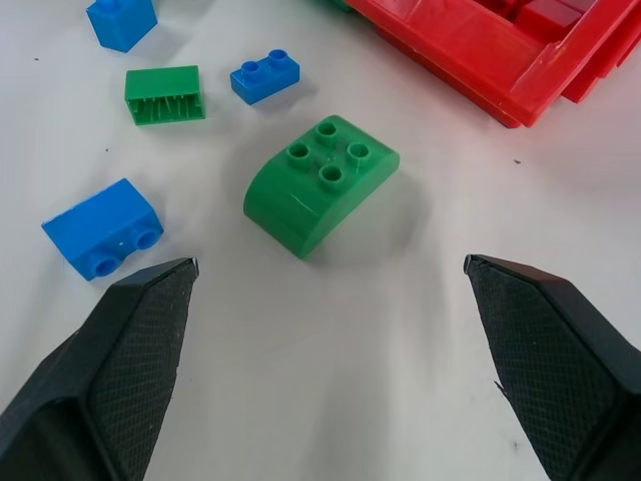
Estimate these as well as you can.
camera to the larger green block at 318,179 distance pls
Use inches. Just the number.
5.8

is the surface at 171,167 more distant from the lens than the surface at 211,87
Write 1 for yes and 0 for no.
0

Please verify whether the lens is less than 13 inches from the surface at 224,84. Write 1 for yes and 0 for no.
1

